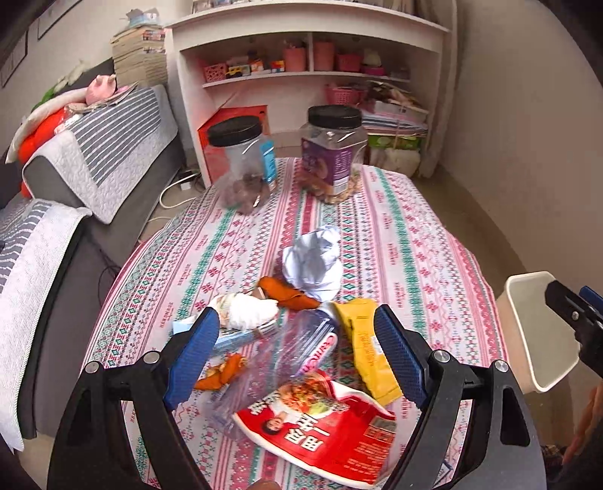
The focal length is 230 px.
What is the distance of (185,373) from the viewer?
0.071 m

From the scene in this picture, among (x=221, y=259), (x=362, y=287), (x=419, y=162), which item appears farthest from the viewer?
(x=419, y=162)

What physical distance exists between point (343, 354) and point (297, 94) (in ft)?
3.921

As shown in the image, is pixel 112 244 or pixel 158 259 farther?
pixel 112 244

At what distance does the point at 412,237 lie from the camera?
0.350 meters

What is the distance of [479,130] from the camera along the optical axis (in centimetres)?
60.8

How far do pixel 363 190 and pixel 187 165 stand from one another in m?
1.057

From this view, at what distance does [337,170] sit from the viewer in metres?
0.366

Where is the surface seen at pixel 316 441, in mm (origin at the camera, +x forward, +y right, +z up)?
(145, 17, -162)

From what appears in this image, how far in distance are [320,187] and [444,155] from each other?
0.860 meters

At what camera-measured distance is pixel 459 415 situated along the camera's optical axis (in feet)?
0.545

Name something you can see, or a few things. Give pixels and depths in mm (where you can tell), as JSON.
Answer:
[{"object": "patterned tablecloth", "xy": [407, 233], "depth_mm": 353}, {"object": "red noodle wrapper", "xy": [320, 425], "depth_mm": 154}, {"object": "grey striped sofa", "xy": [94, 150]}, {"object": "crumpled white paper", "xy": [314, 260], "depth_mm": 263}, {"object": "clear plastic bag", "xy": [278, 354]}, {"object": "white wad", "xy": [244, 311], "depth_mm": 226}]

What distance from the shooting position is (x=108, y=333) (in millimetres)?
247

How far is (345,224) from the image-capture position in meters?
0.384

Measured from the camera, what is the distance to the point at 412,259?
1.055ft

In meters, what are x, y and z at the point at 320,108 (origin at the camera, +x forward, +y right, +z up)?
(0.342, 0.040, 0.240)

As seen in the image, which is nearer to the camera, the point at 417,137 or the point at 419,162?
the point at 417,137

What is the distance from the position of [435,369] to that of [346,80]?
1.281 m
